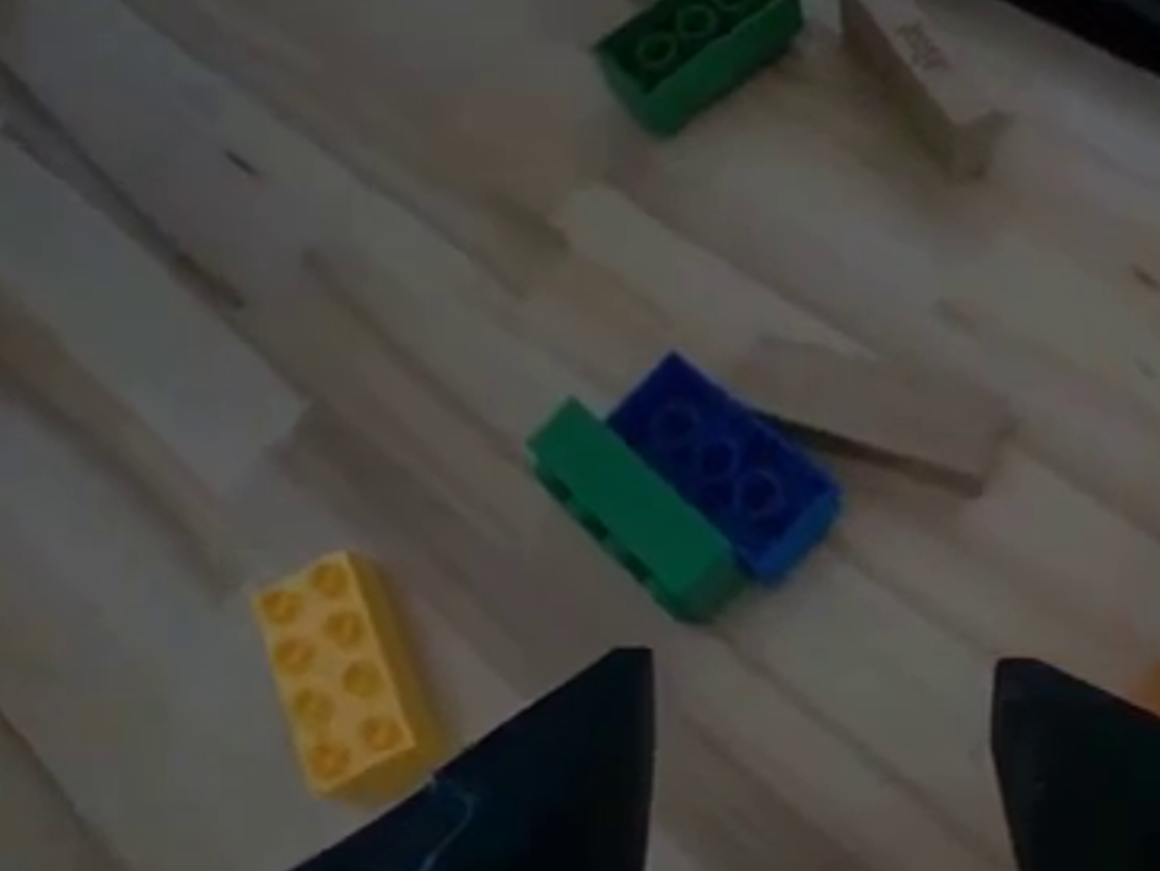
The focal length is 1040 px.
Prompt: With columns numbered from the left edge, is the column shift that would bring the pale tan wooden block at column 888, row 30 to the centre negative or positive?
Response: negative

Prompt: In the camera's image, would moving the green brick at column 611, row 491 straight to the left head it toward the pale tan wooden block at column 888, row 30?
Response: no

